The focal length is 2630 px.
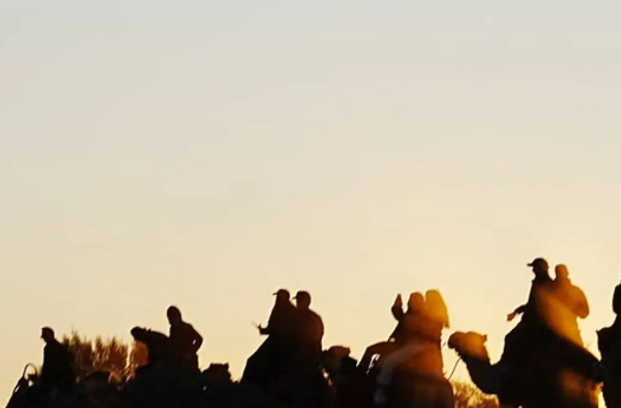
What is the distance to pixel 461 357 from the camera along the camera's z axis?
1374 inches

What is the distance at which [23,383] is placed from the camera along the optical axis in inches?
1443

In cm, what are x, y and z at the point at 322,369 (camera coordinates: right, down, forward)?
(15, 221, 3514)

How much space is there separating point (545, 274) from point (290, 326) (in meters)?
3.91

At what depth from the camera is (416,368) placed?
31996 millimetres

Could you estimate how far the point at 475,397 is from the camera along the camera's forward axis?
45.4 meters

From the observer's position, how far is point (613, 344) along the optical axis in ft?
103

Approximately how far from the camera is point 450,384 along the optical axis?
32.5 m

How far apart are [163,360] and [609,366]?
23.7 ft

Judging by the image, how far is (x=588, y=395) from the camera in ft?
104

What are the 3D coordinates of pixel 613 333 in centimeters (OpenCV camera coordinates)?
(366, 157, 3163)

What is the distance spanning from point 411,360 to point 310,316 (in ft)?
7.74

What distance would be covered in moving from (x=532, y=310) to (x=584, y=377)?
103 centimetres

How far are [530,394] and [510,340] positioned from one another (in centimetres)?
92

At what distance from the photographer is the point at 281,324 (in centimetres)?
3388

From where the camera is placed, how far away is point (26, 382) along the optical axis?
3662 centimetres

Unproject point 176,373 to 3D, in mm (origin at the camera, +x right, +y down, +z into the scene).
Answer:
(-1617, 2055, 31815)
